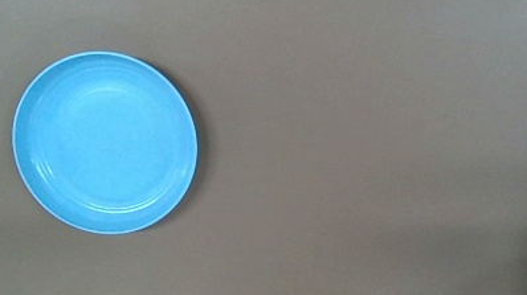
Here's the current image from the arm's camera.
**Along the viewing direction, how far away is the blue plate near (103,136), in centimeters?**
roughly 56.0 centimeters

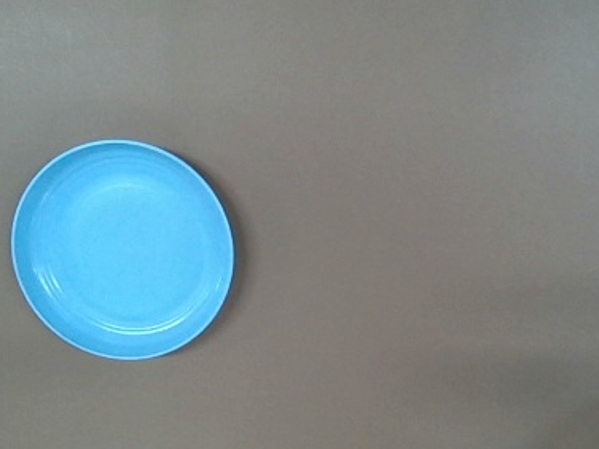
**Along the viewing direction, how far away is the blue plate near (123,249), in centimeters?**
roughly 56.2 centimeters

